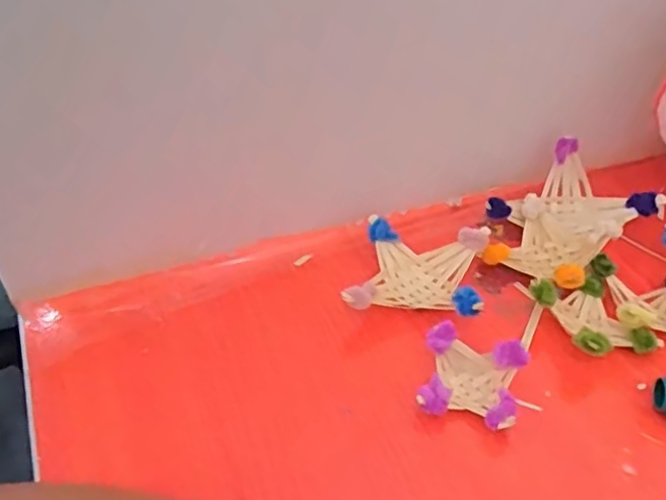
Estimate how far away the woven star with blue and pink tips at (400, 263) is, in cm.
40.8
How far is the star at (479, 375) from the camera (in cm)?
34.7
